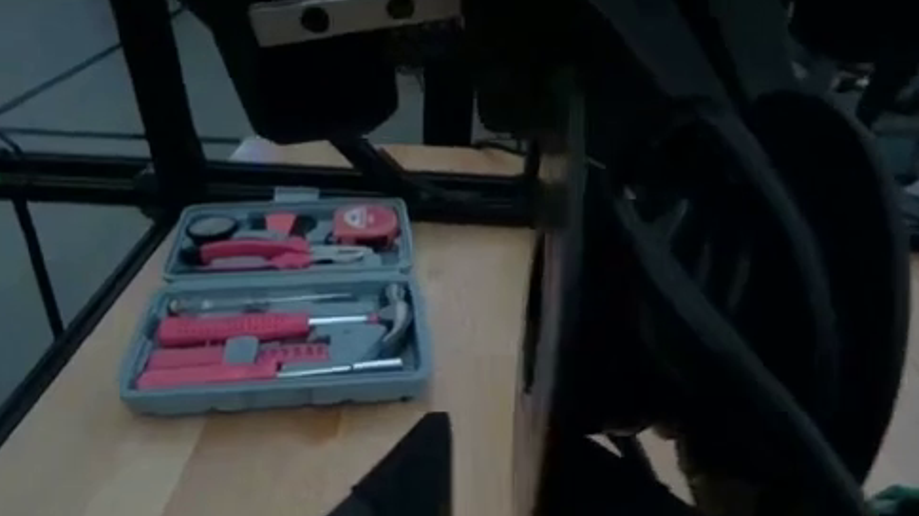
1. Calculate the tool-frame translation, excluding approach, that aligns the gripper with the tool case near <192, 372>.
You'd move 166 mm left and 111 mm down.
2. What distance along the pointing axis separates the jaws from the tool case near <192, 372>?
271 mm from the fingertips.
